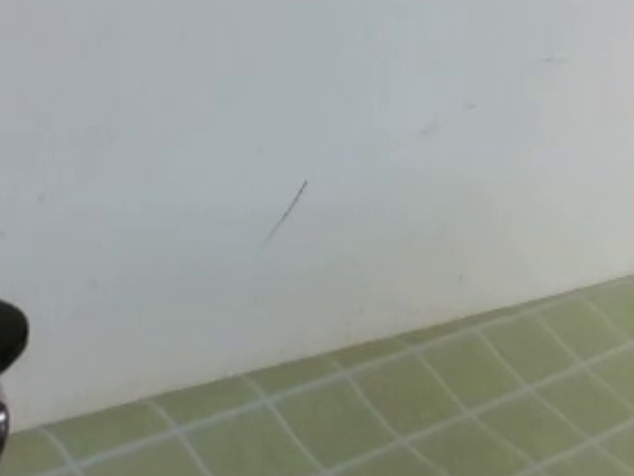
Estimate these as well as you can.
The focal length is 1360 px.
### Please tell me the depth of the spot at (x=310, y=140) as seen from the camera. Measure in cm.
50.6 cm

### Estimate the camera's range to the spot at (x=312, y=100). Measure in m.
0.494 m

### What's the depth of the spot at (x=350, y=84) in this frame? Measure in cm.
50.1 cm

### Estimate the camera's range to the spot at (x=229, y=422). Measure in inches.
21.6 in

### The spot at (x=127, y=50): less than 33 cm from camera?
No

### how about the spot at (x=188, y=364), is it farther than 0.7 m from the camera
No

